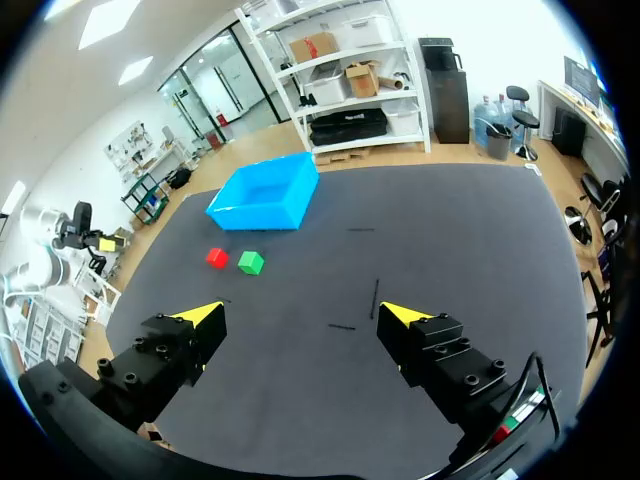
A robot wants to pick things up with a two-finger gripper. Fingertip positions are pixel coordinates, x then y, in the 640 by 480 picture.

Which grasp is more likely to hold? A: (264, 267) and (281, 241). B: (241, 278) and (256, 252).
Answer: B

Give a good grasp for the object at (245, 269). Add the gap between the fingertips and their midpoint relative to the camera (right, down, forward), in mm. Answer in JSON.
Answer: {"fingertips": [[247, 282], [259, 250]], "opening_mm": 70, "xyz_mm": [-100, 59, 374]}

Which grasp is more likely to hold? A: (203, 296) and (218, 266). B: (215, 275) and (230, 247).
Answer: B

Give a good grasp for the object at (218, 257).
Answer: [[207, 273], [232, 248]]

